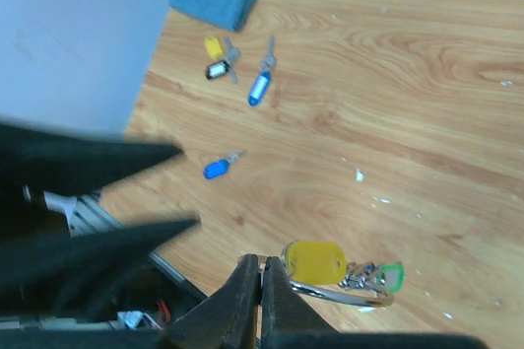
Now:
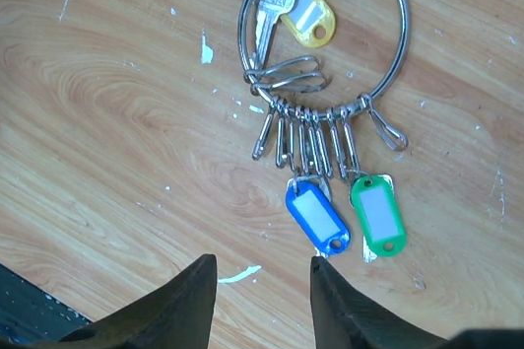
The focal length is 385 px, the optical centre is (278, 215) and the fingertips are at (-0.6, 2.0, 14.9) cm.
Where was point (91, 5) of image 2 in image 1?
[303, 161]
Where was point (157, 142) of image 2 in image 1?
[329, 224]
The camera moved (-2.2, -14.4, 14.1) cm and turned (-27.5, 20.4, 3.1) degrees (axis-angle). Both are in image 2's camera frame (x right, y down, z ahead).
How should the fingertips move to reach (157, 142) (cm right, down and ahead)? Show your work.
In image 1: (329, 224)
Lens distortion: small
Without the rotation = (329, 224) rotated by (27.5, -20.4, -3.1) degrees = (180, 23)
Parallax in y = 23 - 142 = -119 px
Pixels from centre = 23 - 215 = -192 px
Depth = (focal length * move down - pixels from centre * move ahead) / parallax = (385 * (-14.4) - (-192) * 14.1) / (-119) = (-5544 - (-2707.2)) / (-119) = -2836.8 / (-119) = 23.8 cm
Right of the camera = (x - centre x) * depth / focal length = (157 - 278) * 23.8 / 385 = -7.5 cm
Down from the camera = (y - centre y) * depth / focal length = (142 - 215) * 23.8 / 385 = -4.5 cm
From the fingertips = (right, down, depth) - fingertips = (-7.5, -4.5, 23.8) - (-0.6, 2.0, 14.9) = (-6.9, -6.5, 8.9) cm
Between the fingers? no
